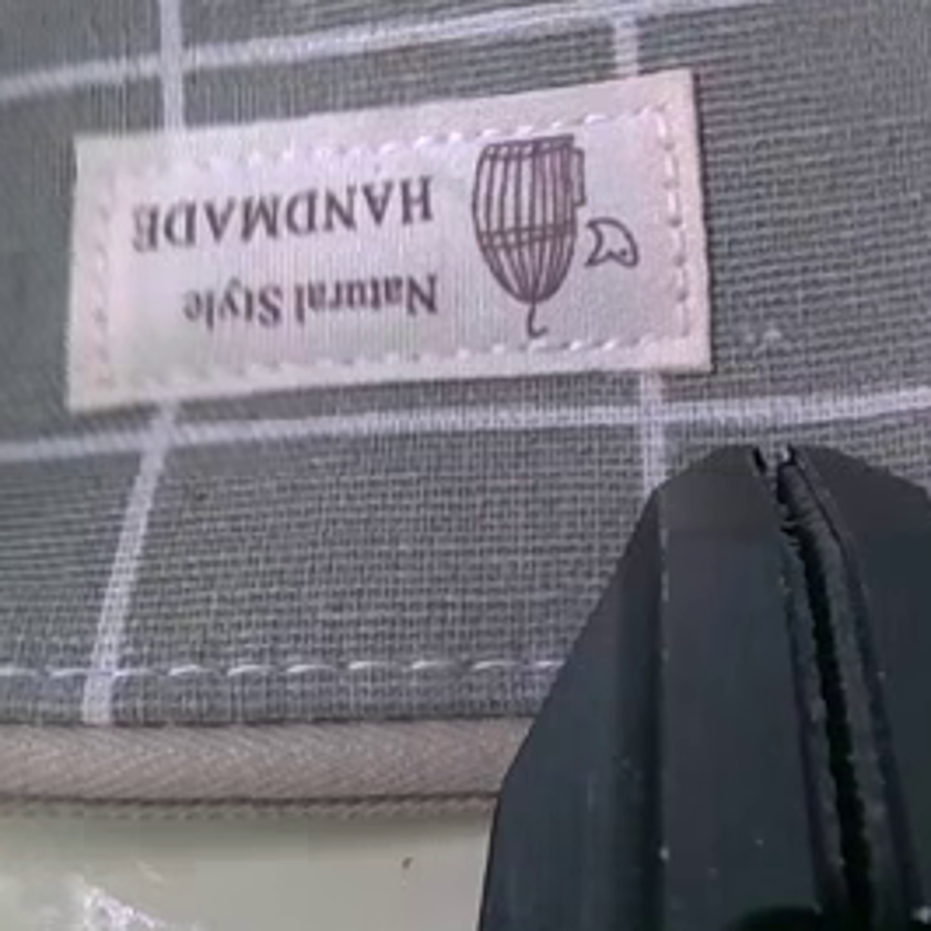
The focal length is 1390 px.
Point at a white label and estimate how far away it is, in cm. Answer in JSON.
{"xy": [393, 236], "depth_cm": 10.9}
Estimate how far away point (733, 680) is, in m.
0.07
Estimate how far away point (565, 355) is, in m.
0.10
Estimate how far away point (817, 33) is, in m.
0.11
